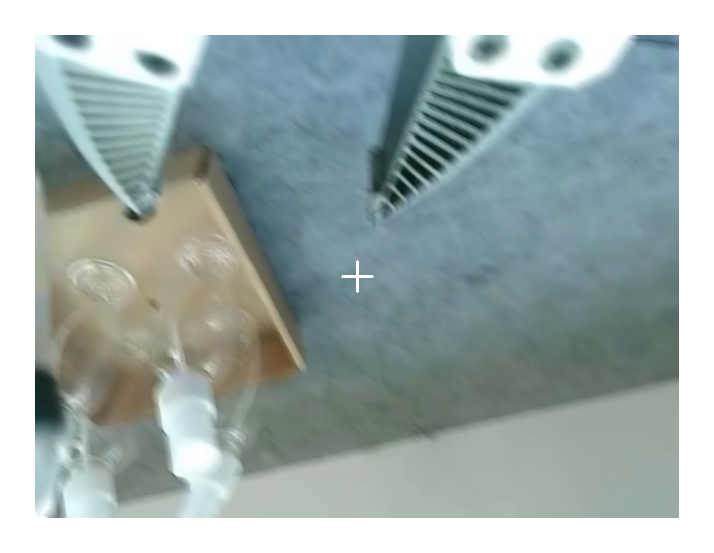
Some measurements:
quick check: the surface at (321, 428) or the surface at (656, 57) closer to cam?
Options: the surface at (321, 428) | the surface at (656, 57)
the surface at (656, 57)
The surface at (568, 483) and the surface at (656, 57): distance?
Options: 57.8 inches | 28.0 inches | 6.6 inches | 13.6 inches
13.6 inches
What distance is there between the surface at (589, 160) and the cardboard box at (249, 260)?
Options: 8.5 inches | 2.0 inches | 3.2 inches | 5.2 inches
8.5 inches
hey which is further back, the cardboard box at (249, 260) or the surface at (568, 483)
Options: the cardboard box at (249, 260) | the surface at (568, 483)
the surface at (568, 483)
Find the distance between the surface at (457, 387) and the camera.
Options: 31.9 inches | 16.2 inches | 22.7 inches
16.2 inches
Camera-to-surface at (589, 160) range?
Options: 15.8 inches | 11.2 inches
11.2 inches
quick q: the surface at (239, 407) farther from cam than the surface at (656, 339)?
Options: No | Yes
No
